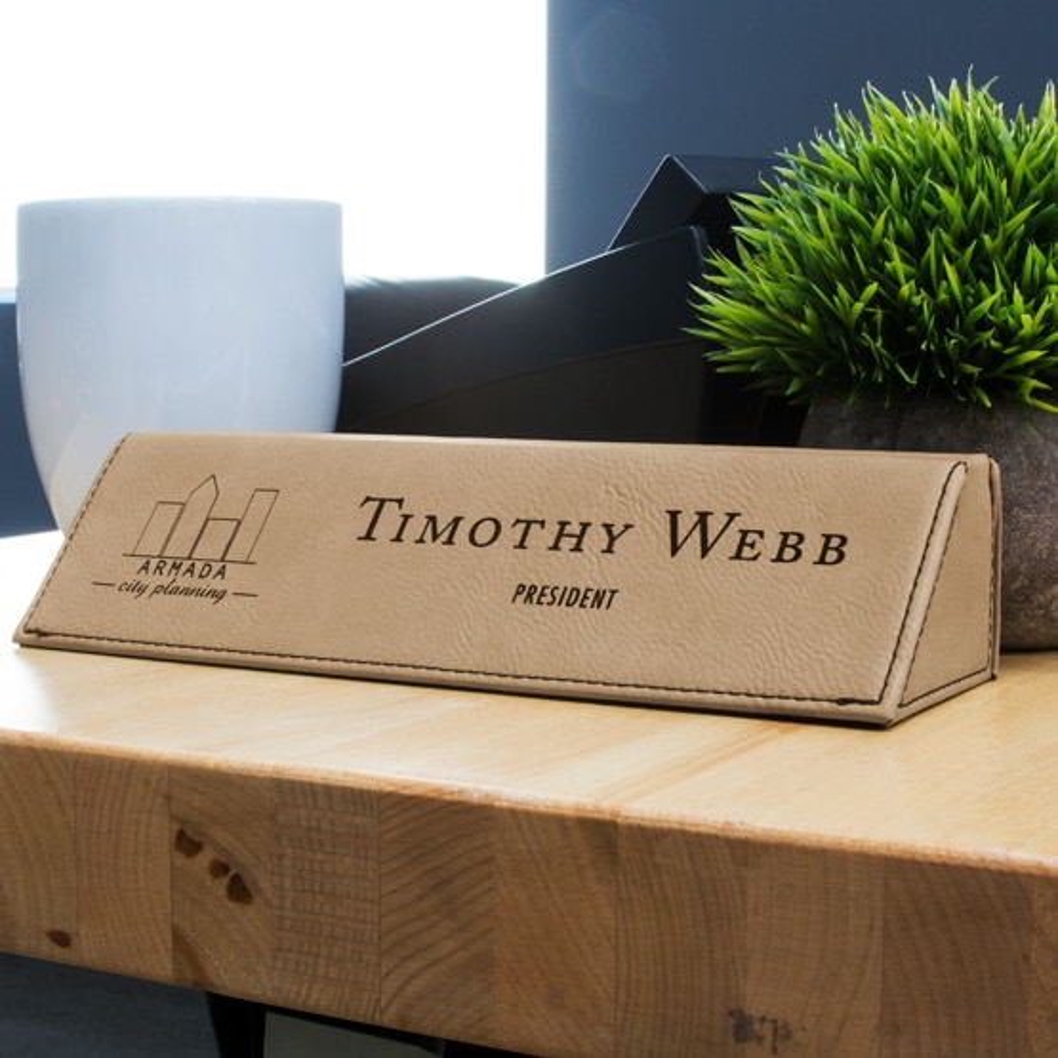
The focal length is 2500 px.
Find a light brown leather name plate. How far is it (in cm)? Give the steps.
Position in the image: (542, 570)
Edge pixels: (61, 555), (992, 586)
Size in pixels = √((992 − 61)² + (586 − 555)²) = 932 px
Actual size ≈ 23.6 cm
Depth = focal length × actual size ÷ size in pixels = 2500 × 23.6 ÷ 932 = 63.3 cm
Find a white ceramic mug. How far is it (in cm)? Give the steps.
Position in the image: (174, 325)
Edge pixels: (21, 366), (342, 275)
Size in pixels = √((342 − 21)² + (366 − 275)²) = 334 px
Actual size ≈ 10.8 cm
Depth = focal length × actual size ÷ size in pixels = 2500 × 10.8 ÷ 334 = 80.8 cm
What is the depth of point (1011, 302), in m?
0.640
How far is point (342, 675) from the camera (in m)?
0.638
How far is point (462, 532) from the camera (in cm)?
64.9
